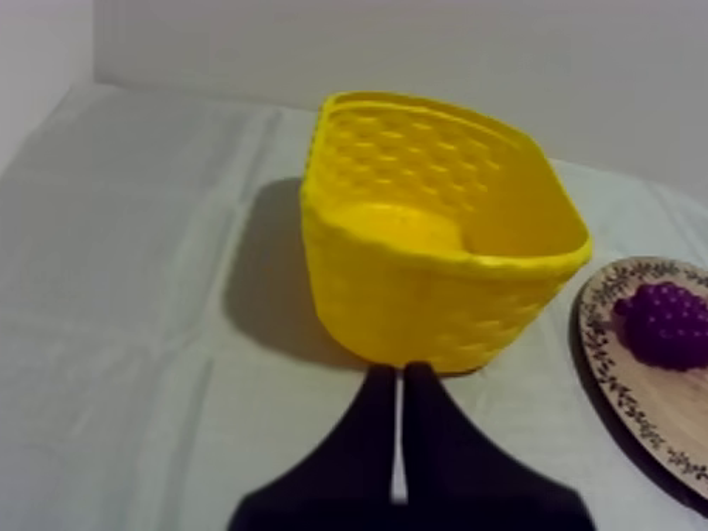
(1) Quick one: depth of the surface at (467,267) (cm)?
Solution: 29.1 centimeters.
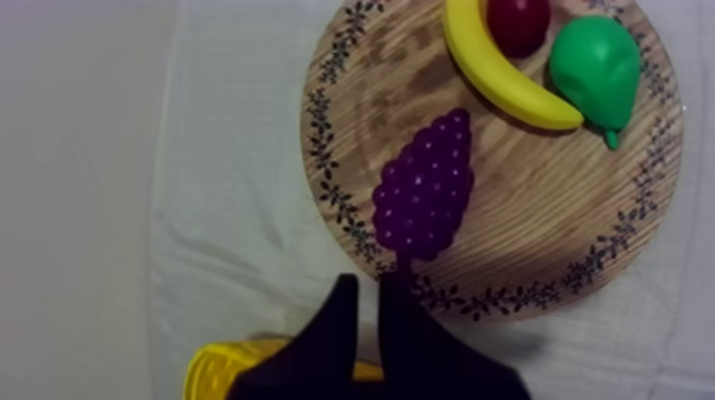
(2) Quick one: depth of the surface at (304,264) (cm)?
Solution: 39.2 centimeters.
